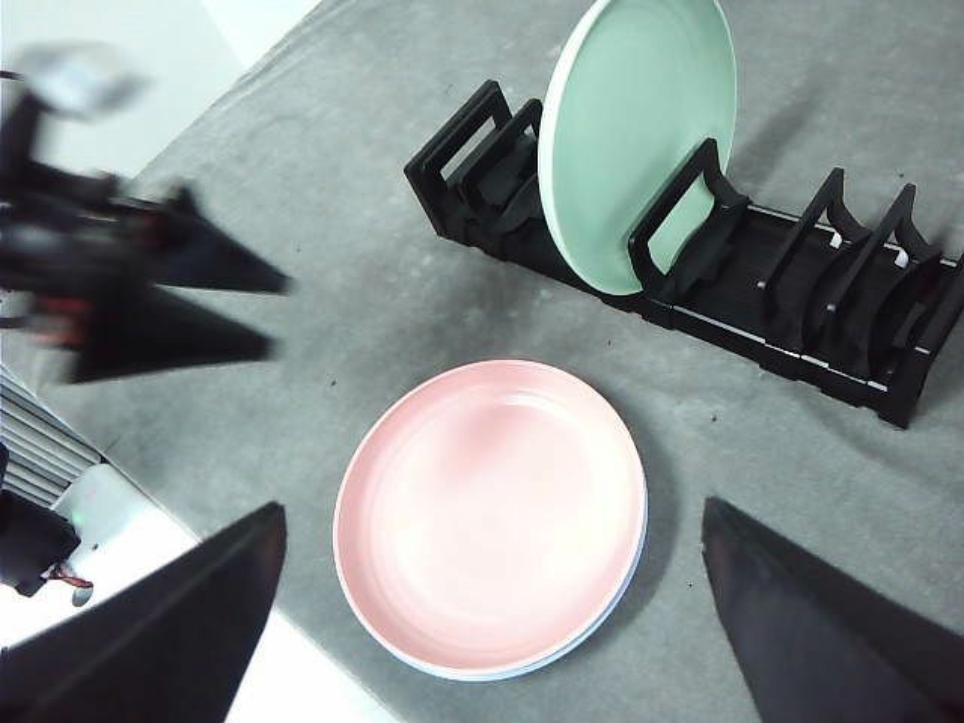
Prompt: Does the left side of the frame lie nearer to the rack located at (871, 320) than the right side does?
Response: No.

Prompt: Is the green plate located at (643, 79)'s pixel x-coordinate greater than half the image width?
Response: Yes.

